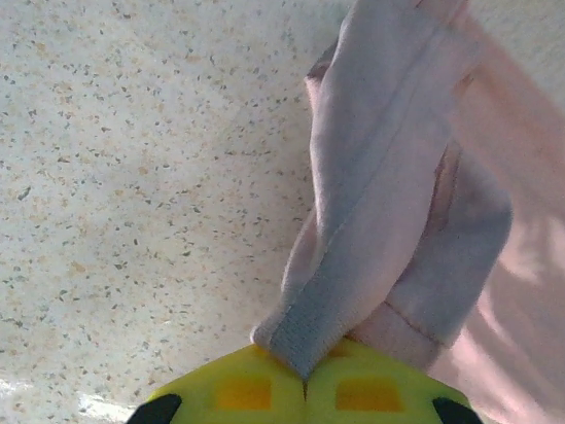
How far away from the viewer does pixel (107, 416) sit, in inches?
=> Pixel (107, 416) sits about 8.8 inches away.
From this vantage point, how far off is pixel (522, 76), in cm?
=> Somewhere near 31.0 centimeters.
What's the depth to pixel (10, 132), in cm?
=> It's about 20.0 centimeters away.
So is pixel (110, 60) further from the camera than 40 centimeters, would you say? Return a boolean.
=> False
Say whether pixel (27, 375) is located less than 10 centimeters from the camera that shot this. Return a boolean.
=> False
